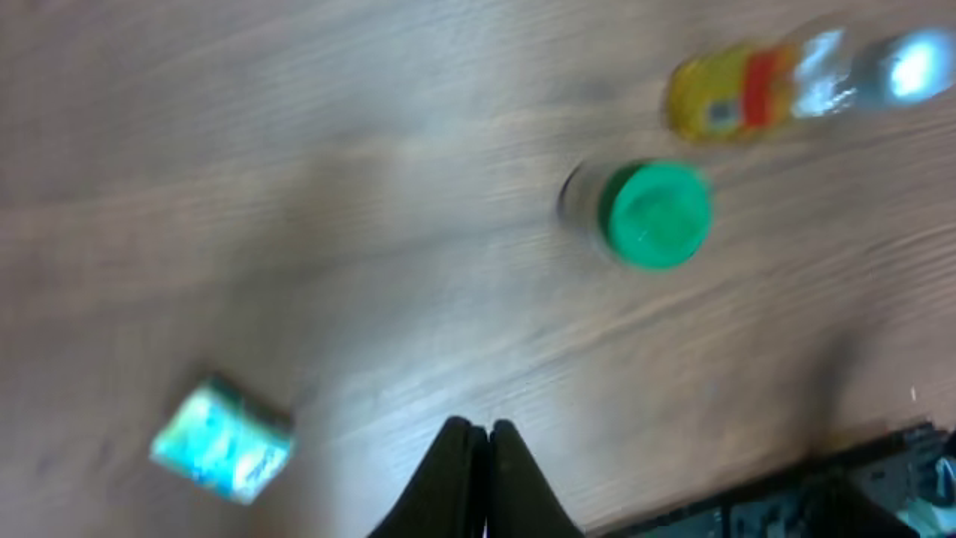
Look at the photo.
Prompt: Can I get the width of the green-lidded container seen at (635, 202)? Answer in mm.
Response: That'd be about 62 mm.

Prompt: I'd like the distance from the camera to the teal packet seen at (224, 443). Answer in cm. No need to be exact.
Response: 32 cm.

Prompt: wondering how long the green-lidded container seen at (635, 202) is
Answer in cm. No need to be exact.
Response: My estimate is 10 cm.

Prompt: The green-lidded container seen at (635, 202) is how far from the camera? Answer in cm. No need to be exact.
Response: It's 29 cm away.

